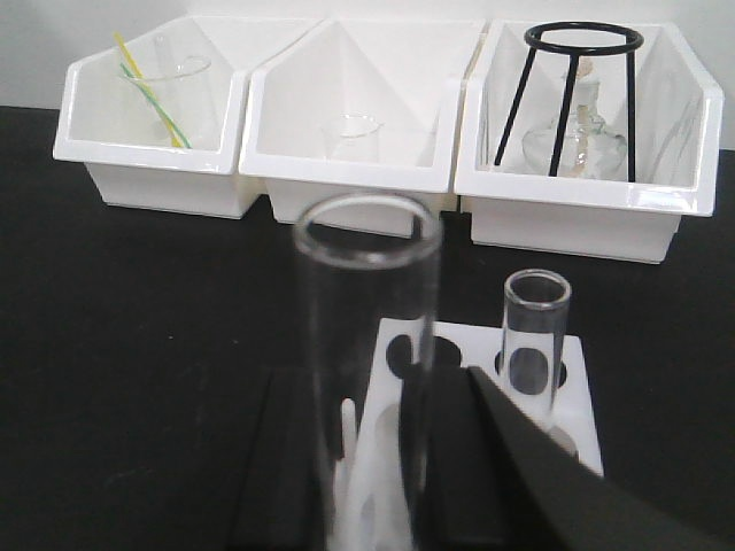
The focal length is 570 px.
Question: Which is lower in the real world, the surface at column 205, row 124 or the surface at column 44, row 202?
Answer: surface at column 44, row 202

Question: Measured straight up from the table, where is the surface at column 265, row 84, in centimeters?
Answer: 10.5

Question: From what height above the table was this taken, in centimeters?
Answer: 23.5

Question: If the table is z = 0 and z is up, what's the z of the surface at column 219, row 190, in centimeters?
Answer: 2.8

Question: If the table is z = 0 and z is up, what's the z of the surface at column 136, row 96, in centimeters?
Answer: 7.7

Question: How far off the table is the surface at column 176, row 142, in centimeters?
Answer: 3.6

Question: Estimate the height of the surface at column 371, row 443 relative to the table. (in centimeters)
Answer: 15.3

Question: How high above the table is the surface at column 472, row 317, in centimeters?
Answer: 0.0

